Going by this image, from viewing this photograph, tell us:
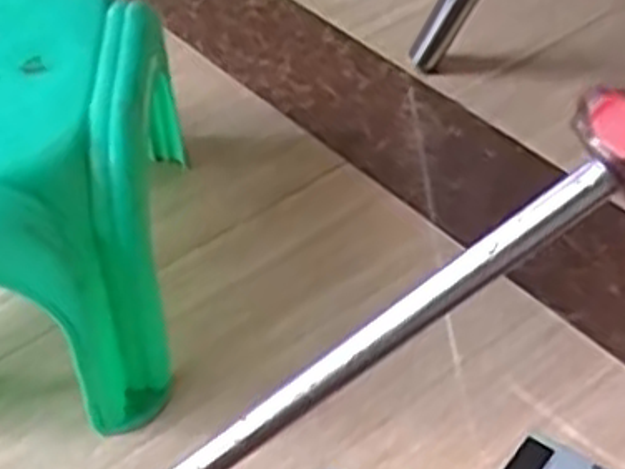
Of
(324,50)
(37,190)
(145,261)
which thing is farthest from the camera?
(324,50)

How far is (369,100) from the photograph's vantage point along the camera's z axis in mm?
992

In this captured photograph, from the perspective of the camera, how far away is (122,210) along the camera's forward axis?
67.0 cm

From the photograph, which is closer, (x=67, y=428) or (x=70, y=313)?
(x=70, y=313)

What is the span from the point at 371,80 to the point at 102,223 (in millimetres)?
420

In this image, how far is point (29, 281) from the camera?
636 mm

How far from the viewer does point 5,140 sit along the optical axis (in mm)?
644

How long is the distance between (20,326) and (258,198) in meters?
0.258

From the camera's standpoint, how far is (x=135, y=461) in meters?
0.738

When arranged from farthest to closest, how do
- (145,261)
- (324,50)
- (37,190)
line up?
(324,50), (145,261), (37,190)

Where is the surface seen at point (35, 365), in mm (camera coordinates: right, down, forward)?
(-221, 104, 786)

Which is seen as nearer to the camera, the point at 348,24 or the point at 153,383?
the point at 153,383

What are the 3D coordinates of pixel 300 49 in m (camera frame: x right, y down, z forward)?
(-0.013, -0.190, 1.041)

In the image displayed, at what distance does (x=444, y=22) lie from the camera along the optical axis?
0.939 metres

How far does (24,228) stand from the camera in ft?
2.016

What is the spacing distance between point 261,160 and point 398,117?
0.462 feet

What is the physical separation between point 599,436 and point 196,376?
305 mm

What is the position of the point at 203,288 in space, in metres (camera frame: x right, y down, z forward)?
(-0.097, 0.048, 0.890)

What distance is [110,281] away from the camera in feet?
2.261

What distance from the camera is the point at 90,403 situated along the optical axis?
0.716 metres

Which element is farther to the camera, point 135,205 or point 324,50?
point 324,50

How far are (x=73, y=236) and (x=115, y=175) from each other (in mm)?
49
